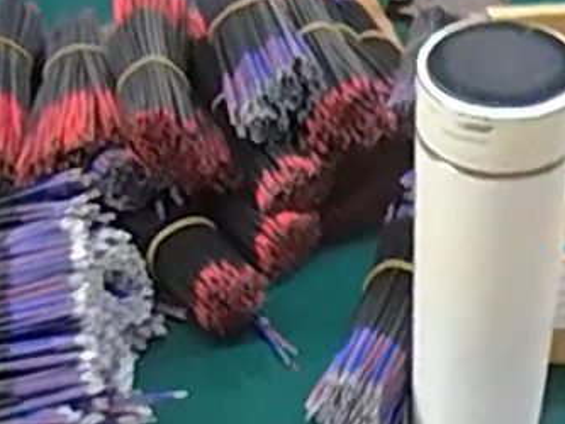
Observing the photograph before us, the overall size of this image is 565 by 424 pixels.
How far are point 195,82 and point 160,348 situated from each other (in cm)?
15.6

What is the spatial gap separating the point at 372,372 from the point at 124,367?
5.03 inches

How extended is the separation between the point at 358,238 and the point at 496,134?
9.95 inches

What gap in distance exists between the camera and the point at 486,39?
0.399m

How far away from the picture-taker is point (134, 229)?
60.7 cm

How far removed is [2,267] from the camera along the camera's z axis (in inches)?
20.22

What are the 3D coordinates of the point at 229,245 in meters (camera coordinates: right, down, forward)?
(-0.030, 0.019, 0.620)

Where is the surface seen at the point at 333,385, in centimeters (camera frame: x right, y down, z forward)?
(2.5, 8.4, 51.9)

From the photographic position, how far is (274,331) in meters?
0.595

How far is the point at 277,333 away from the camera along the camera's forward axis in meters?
0.593

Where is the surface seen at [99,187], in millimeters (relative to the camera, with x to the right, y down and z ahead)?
(-102, -14, 600)

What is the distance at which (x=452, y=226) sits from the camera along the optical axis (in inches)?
16.88

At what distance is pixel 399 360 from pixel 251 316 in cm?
9.6

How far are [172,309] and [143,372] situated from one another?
0.043m

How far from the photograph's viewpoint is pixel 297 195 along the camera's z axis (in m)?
0.598

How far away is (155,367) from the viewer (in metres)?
0.578

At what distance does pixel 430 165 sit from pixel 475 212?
2.6 cm

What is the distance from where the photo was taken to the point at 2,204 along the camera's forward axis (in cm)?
60.2
